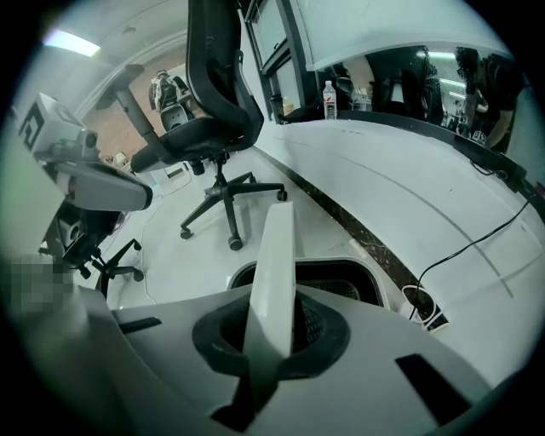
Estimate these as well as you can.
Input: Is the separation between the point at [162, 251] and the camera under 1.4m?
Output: Yes
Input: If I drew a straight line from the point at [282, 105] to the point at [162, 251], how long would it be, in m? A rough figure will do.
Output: The direct distance between the point at [282, 105] and the point at [162, 251] works out to 1.28m.
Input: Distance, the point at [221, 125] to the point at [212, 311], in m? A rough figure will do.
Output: The point at [212, 311] lies at a distance from the point at [221, 125] of about 0.46m.
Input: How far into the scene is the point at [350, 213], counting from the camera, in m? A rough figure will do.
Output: The depth of the point at [350, 213] is 0.46m.
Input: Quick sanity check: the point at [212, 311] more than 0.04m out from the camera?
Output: Yes
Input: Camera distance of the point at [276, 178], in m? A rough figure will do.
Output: The point at [276, 178] is at a depth of 1.02m.
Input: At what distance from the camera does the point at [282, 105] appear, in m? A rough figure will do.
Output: As far as I can tell, the point at [282, 105] is 0.74m from the camera.
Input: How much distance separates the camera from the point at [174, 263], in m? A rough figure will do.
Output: The z-distance from the camera to the point at [174, 263] is 0.57m.
